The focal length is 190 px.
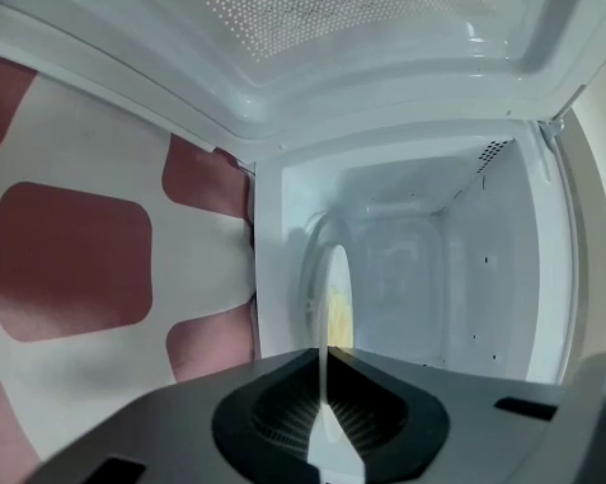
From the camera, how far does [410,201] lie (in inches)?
11.22

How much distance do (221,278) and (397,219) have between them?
314mm

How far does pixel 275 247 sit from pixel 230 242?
1.57 inches

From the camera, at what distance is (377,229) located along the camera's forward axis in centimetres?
35.4

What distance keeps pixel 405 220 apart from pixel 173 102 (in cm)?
36.2

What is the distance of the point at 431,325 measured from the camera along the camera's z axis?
290mm

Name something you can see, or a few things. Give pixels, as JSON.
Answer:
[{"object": "plate", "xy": [338, 283]}]

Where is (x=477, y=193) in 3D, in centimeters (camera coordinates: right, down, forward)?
(18.3, -5.4, 15.6)

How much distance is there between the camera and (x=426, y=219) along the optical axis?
0.312 metres

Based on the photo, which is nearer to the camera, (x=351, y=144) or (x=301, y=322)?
(x=351, y=144)

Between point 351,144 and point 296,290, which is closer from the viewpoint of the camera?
point 351,144

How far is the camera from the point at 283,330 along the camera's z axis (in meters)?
0.139

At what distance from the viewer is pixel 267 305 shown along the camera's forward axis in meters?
0.145

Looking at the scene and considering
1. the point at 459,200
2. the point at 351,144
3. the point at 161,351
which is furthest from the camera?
the point at 459,200

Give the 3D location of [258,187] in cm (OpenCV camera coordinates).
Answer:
(-3.8, -4.6, 15.8)

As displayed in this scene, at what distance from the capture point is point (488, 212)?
143 mm

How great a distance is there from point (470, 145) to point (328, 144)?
103mm

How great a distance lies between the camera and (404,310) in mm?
317
